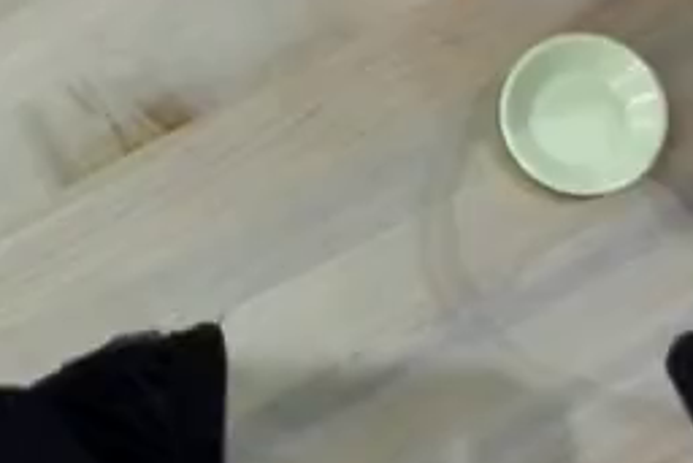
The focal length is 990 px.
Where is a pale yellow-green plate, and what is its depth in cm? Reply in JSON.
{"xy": [580, 98], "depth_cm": 47.9}
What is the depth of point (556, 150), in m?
0.48
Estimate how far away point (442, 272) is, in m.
0.47
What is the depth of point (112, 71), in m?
0.49
